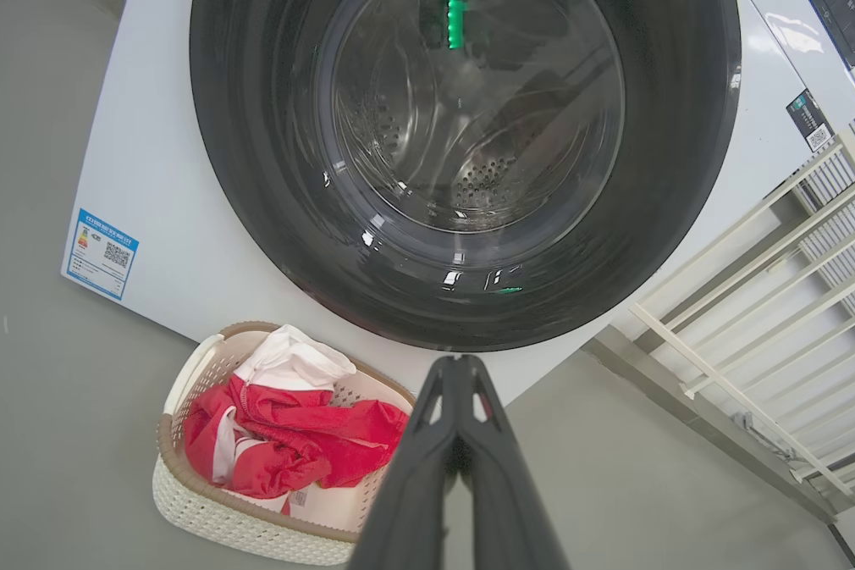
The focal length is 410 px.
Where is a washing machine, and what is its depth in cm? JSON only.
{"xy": [408, 176], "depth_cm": 45.9}
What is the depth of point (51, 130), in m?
0.555
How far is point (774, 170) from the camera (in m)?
0.434
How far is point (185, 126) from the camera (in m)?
0.399
